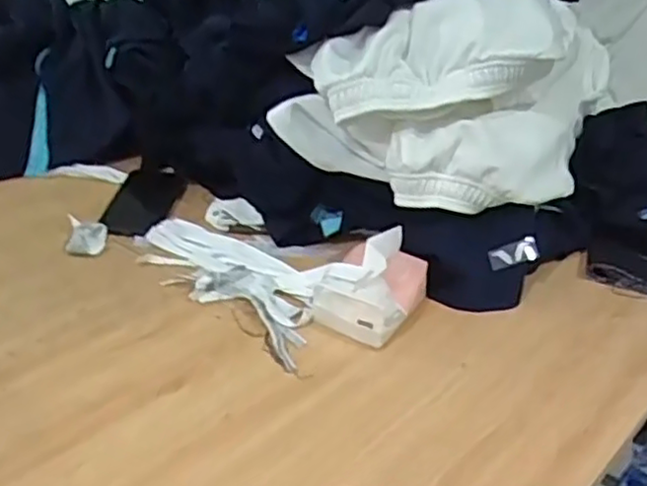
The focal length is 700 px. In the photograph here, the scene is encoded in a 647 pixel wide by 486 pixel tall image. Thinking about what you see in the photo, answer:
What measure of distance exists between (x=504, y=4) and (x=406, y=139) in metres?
0.22

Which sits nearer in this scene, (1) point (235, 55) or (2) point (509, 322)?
(2) point (509, 322)

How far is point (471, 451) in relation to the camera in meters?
0.64

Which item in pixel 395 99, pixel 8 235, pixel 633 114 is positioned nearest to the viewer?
pixel 395 99

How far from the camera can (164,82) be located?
3.264ft

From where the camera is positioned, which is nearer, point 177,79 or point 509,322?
point 509,322

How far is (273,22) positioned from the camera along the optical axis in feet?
2.93

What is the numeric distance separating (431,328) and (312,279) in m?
0.16

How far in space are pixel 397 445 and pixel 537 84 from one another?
0.46m

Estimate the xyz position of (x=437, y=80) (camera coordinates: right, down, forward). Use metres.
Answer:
(0.132, -0.187, 0.810)

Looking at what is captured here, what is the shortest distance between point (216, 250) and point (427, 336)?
28.6 centimetres

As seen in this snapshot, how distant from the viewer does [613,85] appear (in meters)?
1.13

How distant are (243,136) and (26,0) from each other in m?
0.49

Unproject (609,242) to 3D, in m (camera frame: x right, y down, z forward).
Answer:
(0.385, -0.002, 0.919)

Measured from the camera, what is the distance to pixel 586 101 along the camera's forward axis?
3.234 feet

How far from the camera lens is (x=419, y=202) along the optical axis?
2.691 feet

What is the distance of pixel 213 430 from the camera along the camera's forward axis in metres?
0.64

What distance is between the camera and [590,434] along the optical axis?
667mm

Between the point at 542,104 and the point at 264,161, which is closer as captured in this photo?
the point at 542,104

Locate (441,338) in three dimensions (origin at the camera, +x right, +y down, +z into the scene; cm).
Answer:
(13.2, 10.7, 76.6)

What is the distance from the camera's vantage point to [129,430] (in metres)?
0.64

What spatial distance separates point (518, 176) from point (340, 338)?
0.943 feet

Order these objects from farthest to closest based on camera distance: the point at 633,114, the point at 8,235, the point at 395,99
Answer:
the point at 633,114
the point at 8,235
the point at 395,99
